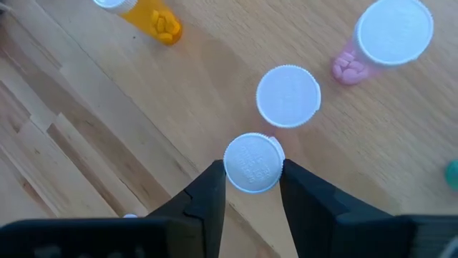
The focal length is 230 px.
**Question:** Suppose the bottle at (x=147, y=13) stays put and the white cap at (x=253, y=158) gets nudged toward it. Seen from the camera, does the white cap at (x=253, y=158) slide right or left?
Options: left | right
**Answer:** left

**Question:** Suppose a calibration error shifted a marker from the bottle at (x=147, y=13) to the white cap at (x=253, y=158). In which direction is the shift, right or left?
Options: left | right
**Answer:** right

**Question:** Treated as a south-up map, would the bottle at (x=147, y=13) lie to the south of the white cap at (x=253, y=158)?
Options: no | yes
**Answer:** yes

